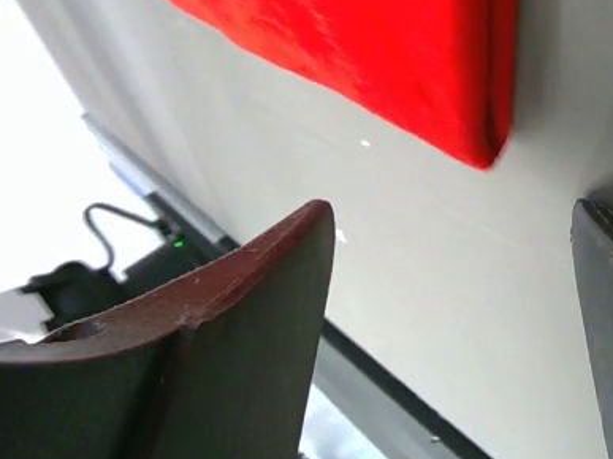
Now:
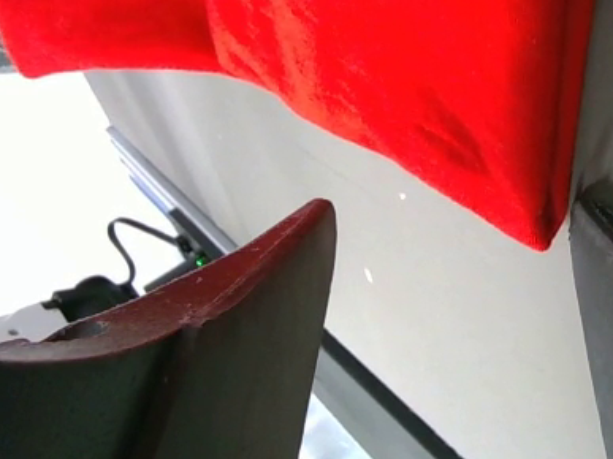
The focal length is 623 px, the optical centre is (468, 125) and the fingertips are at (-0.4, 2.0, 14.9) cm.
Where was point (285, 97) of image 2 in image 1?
[224, 27]
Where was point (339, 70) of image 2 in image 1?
out of view
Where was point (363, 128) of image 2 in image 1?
[301, 54]
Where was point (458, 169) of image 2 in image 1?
[402, 95]
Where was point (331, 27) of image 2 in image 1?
out of view
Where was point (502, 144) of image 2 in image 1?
[442, 62]
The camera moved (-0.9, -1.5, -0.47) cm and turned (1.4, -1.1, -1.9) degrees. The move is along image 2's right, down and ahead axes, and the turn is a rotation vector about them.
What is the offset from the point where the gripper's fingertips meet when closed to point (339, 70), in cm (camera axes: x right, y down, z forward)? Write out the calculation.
In image 1: out of view, so can't triangulate
Estimated depth ≈ 16.6 cm
Right of the camera = (x - centre x) × depth / focal length = (339 - 468) × 16.6 / 623 = -3.4 cm
Down from the camera = (y - centre y) × depth / focal length = (70 - 125) × 16.6 / 623 = -1.5 cm
Offset = (right, down, depth) - fingertips = (-3.4, -1.5, 16.6) - (-0.4, 2.0, 14.9) = (-3.0, -3.5, 1.7) cm
Would the fingertips close on that exact spot? no
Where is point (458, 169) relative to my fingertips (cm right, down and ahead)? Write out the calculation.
In image 1: (402, 95)
Lens distortion: small
Without the rotation = (402, 95) rotated by (-1.4, 1.1, 1.9) degrees = (415, 108)
Disparity in y = 108 - 169 = -61 px
Pixels from centre = 108 - 125 = -17 px
Depth = (focal length × move down - pixels from centre × move ahead) / disparity = (623 × (-1.5) - (-17) × (-0.47)) / (-61) = (-934.5 - 7.99) / (-61) = -942.49 / (-61) = 15.5 cm
Right of the camera = (x - centre x) × depth / focal length = (458 - 468) × 15.5 / 623 = -0.2 cm
Down from the camera = (y - centre y) × depth / focal length = (169 - 125) × 15.5 / 623 = 1.1 cm
Offset = (right, down, depth) - fingertips = (-0.2, 1.1, 15.5) - (-0.4, 2.0, 14.9) = (0.2, -0.9, 0.6) cm
Would the fingertips close on that exact spot? maybe
